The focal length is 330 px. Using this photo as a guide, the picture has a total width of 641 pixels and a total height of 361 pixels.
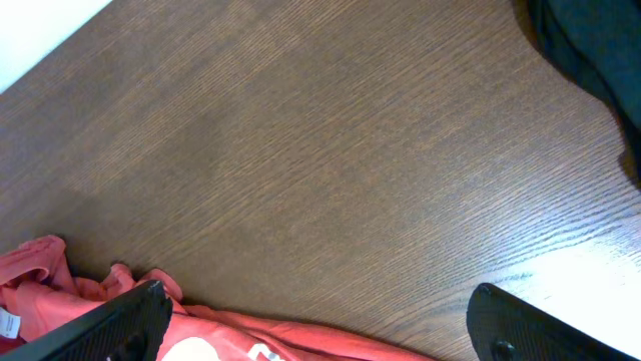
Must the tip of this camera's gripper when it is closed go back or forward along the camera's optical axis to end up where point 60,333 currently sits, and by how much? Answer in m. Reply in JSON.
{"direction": "back", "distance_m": 0.033}

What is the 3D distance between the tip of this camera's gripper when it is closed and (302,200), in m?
0.201

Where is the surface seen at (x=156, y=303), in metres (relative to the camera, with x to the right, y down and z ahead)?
(-0.044, 0.034, 0.089)

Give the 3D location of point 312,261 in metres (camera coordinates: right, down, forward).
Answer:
(-0.004, 0.074, 0.294)

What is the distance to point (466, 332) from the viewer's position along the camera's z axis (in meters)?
0.275

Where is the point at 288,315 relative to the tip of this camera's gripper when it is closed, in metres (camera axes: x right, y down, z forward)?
(-0.026, 0.090, 0.204)

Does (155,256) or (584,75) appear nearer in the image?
(584,75)

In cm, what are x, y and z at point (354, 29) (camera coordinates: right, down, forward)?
(3.2, -13.2, 28.6)

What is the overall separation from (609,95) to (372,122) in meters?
0.184

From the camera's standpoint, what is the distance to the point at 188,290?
1.029 feet

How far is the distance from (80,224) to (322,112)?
272 mm

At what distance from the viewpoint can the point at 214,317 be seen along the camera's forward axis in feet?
1.000

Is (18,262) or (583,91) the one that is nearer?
(583,91)

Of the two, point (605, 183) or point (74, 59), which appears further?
point (74, 59)

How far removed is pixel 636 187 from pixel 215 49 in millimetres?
373

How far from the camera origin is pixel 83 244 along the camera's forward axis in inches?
13.02

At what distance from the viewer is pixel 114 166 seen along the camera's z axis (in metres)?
0.324

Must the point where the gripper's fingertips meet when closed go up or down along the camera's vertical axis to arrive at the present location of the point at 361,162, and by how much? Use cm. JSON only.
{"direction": "up", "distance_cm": 4.9}

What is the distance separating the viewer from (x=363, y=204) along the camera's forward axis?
287 mm

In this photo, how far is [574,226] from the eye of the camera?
261mm

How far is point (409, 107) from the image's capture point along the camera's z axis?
0.279 meters

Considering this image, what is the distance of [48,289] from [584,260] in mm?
462

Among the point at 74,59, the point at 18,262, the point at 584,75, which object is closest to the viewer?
the point at 584,75

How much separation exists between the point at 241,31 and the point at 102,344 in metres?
0.291

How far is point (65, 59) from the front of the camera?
1.082 feet

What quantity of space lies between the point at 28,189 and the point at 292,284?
0.298m

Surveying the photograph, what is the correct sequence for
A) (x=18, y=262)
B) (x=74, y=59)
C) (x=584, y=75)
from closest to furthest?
(x=584, y=75) → (x=18, y=262) → (x=74, y=59)
